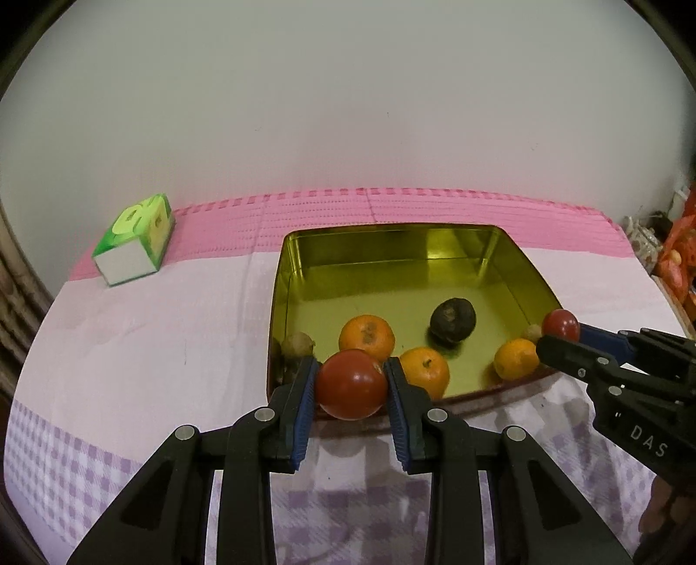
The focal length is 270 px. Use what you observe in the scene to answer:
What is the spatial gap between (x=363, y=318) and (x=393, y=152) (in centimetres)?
30.3

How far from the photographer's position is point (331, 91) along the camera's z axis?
0.301m

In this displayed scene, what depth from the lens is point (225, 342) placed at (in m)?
0.217

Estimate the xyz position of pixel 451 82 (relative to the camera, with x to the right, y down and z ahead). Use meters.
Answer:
(0.154, -0.318, 0.288)

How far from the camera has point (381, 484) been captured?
14.0 cm

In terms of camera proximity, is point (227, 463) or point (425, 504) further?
point (425, 504)

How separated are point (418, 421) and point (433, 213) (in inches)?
13.59

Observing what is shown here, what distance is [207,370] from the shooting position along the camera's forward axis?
19.7cm

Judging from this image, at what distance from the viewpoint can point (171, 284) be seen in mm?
269

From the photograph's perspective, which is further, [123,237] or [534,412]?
[123,237]

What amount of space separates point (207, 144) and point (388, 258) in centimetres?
33.4

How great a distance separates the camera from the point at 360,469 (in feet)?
0.485

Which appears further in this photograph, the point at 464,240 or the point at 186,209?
the point at 186,209

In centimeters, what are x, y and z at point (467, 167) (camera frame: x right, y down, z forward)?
(20.2, -21.5, 39.0)

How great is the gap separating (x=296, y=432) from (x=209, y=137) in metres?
0.430

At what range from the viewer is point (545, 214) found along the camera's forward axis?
1.245 ft

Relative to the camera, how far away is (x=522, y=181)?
39.9cm
